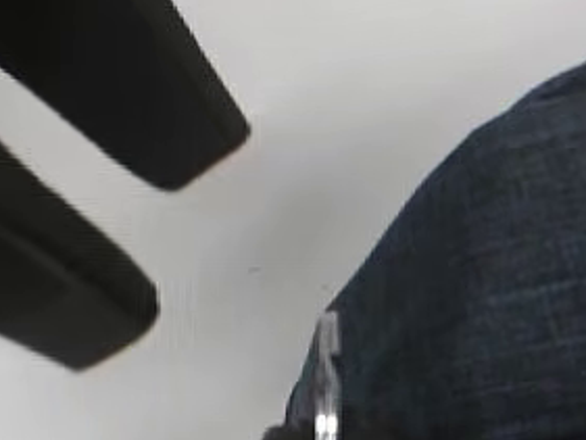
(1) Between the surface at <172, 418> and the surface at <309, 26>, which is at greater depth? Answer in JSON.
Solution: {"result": "surface at <309, 26>"}
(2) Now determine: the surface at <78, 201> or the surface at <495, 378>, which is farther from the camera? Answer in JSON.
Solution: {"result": "surface at <78, 201>"}
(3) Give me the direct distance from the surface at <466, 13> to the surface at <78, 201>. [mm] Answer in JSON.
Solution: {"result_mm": 190}
